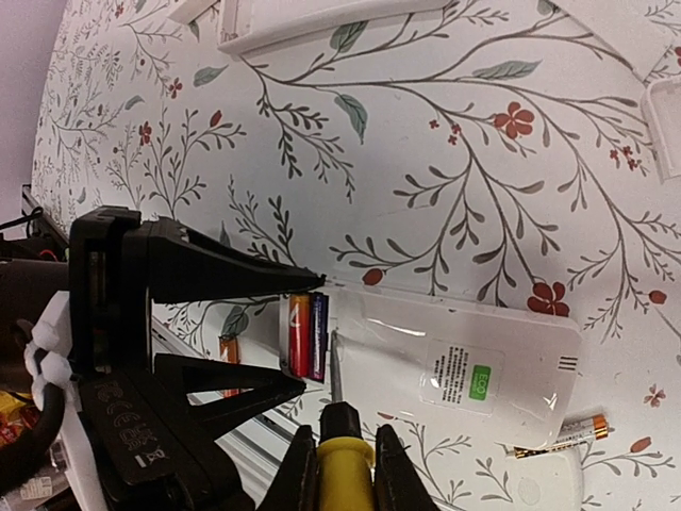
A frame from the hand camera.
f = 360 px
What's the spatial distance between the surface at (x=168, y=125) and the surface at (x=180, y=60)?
47 millimeters
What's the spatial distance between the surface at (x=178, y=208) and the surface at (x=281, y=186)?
88 millimeters
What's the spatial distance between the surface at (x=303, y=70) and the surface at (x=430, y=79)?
66 millimeters
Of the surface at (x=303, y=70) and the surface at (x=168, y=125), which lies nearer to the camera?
Pretty sure it's the surface at (x=303, y=70).
